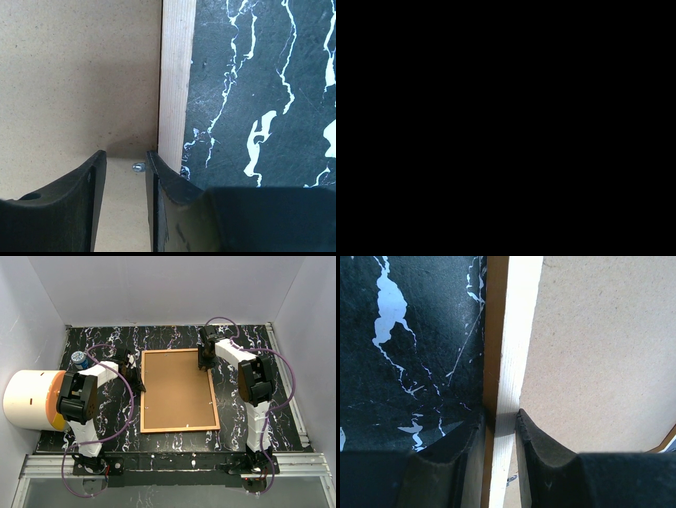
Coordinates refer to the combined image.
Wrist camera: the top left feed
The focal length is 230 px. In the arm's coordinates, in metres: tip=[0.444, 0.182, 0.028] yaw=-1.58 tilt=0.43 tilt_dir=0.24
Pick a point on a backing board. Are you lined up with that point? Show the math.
Backing board: pixel (34, 79)
Spot straight below the gripper: (125, 151)
Error right in the picture ~ -0.053 m
Error up in the picture ~ 0.049 m
Picture right, in the arm's axes = (cos(yaw), sin(yaw)) = (cos(-1.58), sin(-1.58)) = (-0.009, -1.000)
Picture up, in the arm's axes = (-sin(yaw), cos(yaw)) = (1.000, -0.009)
Move = error right * picture right + error up * picture up = -0.053 * (-0.009, -1.000) + 0.049 * (1.000, -0.009) = (0.049, 0.053) m
Goal = tip + move = (0.444, 0.182) + (0.049, 0.053) = (0.493, 0.235) m
Length of the move = sqrt(0.049**2 + 0.053**2) = 0.072 m
Lined up (within 0.02 m)? 0.072 >= 0.02, so no
